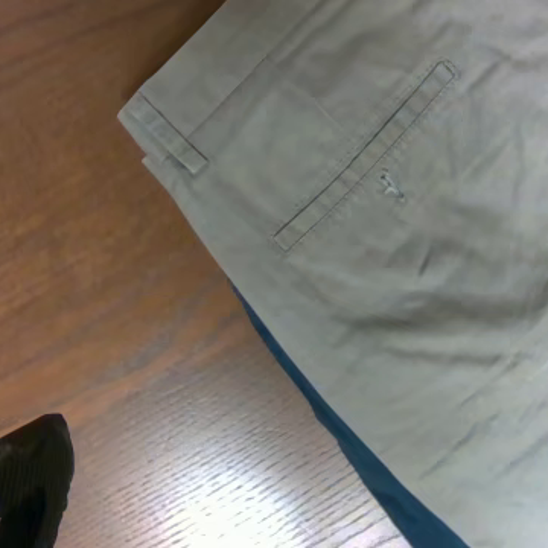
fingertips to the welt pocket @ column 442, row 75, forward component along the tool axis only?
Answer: approx. 220 millimeters
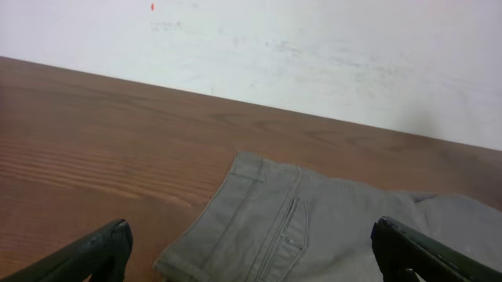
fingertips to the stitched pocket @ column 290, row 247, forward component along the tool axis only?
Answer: approx. 140 millimeters
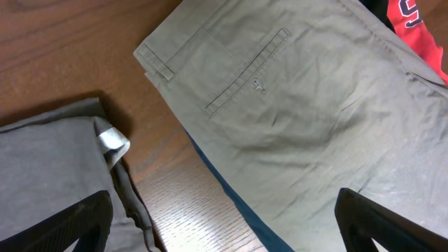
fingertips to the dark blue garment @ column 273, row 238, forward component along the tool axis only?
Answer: approx. 145 millimeters
